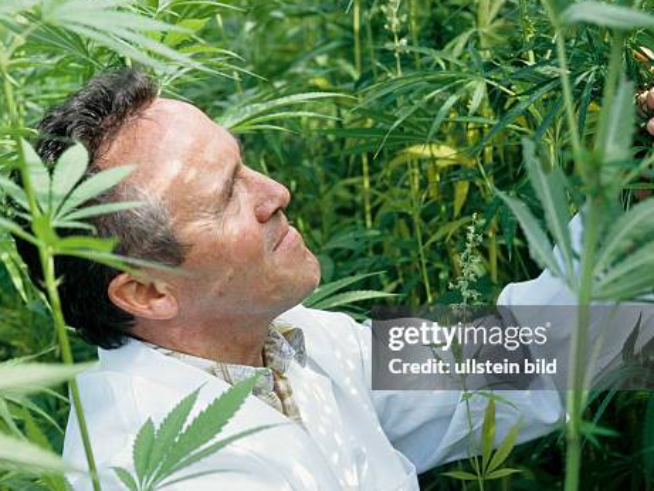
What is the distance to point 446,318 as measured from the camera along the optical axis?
5.09ft

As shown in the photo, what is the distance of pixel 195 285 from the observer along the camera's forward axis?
134 centimetres

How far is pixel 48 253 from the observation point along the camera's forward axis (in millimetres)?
759

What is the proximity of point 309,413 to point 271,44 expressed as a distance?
134 centimetres

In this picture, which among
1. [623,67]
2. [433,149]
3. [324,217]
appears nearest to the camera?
[623,67]

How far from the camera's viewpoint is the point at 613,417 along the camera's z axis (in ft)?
5.90

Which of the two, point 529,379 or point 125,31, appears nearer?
point 125,31

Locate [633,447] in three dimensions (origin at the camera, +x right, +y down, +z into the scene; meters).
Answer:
(0.42, 0.28, 1.66)

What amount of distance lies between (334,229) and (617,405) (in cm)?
69

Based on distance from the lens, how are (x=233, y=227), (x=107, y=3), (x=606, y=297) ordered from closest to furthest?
(x=606, y=297), (x=107, y=3), (x=233, y=227)

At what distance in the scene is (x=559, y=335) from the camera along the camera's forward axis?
4.77ft

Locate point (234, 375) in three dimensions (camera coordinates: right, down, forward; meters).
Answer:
(-0.11, 0.15, 1.38)

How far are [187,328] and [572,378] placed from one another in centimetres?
77

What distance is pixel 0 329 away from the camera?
201 cm

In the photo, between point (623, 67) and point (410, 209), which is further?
point (410, 209)

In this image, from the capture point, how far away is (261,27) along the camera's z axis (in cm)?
242

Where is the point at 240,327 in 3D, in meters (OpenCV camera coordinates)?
(-0.10, 0.10, 1.39)

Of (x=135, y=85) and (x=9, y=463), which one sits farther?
(x=135, y=85)

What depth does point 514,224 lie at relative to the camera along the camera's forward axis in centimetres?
152

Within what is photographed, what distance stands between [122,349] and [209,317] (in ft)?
0.38

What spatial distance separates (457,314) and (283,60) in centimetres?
115

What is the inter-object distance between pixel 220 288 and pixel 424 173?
71 centimetres

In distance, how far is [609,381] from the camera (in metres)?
1.28
